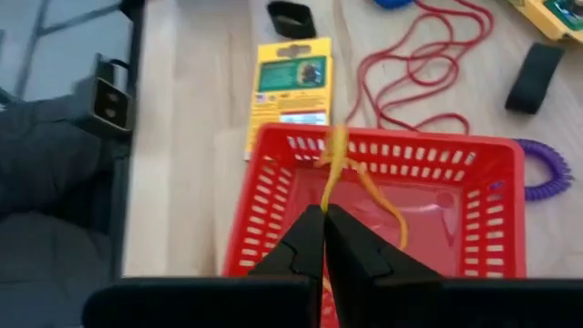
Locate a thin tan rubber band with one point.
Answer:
(336, 169)

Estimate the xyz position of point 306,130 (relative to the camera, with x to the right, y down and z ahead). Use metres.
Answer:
(0.008, -0.022, 0.190)

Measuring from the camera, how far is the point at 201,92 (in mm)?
297

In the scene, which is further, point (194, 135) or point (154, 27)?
point (154, 27)

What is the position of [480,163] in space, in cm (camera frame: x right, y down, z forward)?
(11.1, -0.1, 17.3)

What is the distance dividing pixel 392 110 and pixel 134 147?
0.251 meters

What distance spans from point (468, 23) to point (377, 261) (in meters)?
0.261

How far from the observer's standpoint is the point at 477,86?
22.4 cm

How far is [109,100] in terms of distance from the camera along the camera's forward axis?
0.279 m

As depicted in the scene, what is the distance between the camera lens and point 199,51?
317 millimetres

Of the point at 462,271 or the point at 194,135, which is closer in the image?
the point at 462,271

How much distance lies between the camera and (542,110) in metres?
0.205

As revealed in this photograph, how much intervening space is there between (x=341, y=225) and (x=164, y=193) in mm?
228

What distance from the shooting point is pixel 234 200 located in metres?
0.247

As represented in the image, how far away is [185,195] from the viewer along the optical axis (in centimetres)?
26.3

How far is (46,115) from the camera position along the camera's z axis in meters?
0.558

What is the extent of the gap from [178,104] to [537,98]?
0.300 m

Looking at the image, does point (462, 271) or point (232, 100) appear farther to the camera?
point (232, 100)
